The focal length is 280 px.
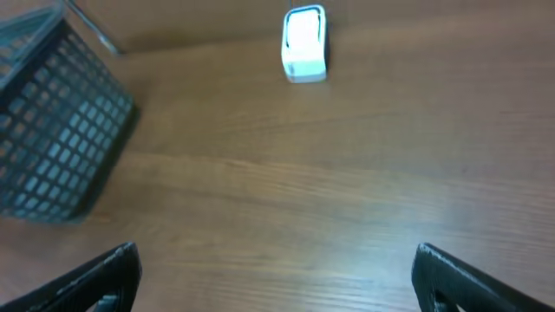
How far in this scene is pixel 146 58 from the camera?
0.92m

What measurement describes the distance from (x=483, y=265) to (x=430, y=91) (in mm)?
292

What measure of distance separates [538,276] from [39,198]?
30.73 inches

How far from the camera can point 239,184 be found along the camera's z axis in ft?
1.73

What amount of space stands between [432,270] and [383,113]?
457 millimetres

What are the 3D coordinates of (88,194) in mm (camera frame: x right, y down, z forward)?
(-415, 88, 620)

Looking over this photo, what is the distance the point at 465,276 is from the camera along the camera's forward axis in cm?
6.9

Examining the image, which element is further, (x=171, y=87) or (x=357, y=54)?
(x=171, y=87)

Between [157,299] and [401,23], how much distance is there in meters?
0.72

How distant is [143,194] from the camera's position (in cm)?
60.2

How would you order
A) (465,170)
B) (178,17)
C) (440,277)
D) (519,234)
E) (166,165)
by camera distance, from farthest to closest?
(178,17)
(166,165)
(465,170)
(519,234)
(440,277)

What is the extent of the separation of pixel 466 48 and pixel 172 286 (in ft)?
2.21

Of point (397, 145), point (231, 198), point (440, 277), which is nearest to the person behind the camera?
point (440, 277)

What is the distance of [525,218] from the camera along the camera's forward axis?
0.35 metres

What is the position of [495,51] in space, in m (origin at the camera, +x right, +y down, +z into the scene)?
(0.389, -0.182, 0.490)

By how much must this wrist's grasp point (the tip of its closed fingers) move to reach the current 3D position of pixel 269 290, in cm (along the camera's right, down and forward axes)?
(-0.8, 16.5, 31.6)

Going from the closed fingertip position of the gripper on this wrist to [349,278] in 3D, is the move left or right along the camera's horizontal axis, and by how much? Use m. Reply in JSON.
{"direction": "right", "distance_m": 0.103}

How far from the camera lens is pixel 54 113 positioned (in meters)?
0.54

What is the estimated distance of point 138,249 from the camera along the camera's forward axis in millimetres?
530

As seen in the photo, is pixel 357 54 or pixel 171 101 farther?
pixel 171 101

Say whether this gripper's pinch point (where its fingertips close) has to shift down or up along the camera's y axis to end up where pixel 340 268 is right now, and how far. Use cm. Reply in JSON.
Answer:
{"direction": "down", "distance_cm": 12.4}

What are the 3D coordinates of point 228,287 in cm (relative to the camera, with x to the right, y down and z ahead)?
(-7.2, 20.5, 43.4)

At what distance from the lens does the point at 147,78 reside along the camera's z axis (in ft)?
2.79

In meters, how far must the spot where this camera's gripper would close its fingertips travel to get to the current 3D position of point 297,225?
0.36

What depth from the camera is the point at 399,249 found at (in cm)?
38.1

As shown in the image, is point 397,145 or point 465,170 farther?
point 397,145

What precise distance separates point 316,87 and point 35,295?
1.888 ft
